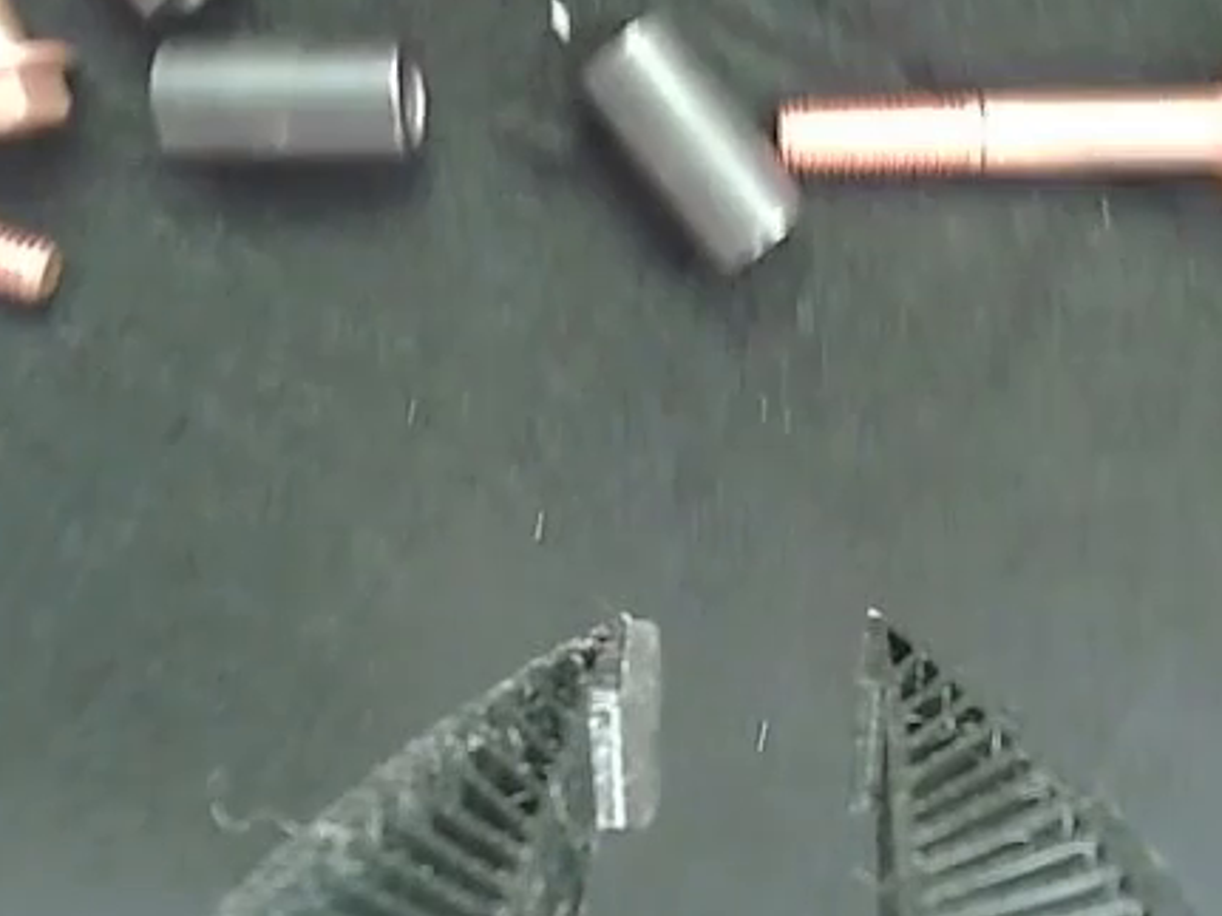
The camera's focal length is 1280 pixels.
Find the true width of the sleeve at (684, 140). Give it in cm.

The physical width of the sleeve at (684, 140) comes out to 1.7 cm.

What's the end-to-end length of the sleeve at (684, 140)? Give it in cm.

The physical length of the sleeve at (684, 140) comes to roughly 3.7 cm.

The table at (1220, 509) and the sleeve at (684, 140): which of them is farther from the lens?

Comparing the table at (1220, 509) with the sleeve at (684, 140), the object at greater depth is the table.

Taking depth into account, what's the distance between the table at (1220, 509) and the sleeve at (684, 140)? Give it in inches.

In the real scene, the table at (1220, 509) and the sleeve at (684, 140) are separated by 4.2 in, point to point.

